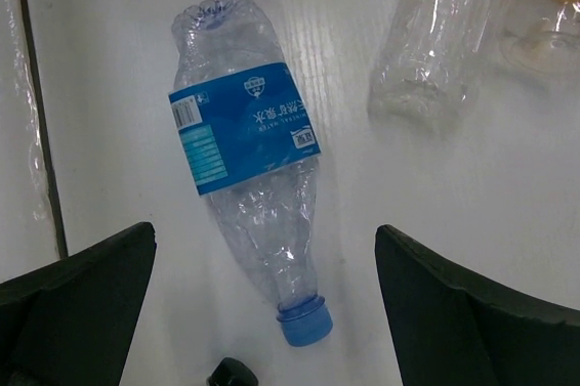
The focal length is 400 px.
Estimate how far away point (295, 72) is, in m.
0.28
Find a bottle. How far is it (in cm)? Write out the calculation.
Pixel: (226, 43)
Edge pixels: (199, 5), (320, 339)
Apparent size = √((320 − 199)² + (339 − 5)²) = 355 px
Real size ≈ 21.6 cm
Distance = focal length × real size ÷ apparent size = 400 × 21.6 ÷ 355 = 24.3 cm
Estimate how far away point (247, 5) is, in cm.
25.1
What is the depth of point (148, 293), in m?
0.29
